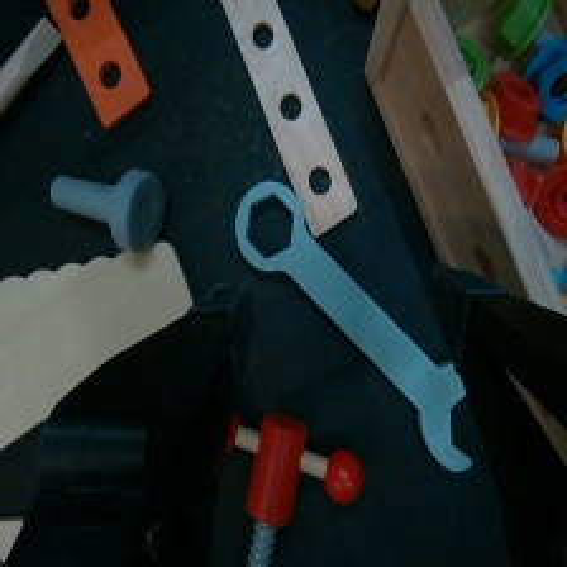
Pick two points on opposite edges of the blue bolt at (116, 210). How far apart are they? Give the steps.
Physical size ≈ 5.4 cm
Edges: (59, 210), (163, 210)
Size in the image = 163 - 59 = 104 px
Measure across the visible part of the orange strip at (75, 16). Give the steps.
Physical size ≈ 3.0 cm
Edges: (57, 25), (108, 1)
Size in the image = sqrt((108 - 57)^2 + (25 - 1)^2) = 56 px
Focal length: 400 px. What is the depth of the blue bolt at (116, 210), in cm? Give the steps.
Depth = focal length * physical size / size in the image = 400 * 5.4 / 104 = 20.8 cm
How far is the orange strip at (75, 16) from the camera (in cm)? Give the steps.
Depth = focal length * physical size / size in the image = 400 * 3.0 / 56 = 21.4 cm
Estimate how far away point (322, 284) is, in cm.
21.2
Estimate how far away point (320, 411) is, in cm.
21.0
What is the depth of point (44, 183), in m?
0.218
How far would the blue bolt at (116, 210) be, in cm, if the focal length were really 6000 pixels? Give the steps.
Depth = focal length * physical size / size in the image = 6000 * 5.4 / 104 = 311.5 cm
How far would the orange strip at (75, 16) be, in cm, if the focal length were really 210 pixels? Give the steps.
Depth = focal length * physical size / size in the image = 210 * 3.0 / 56 = 11.2 cm
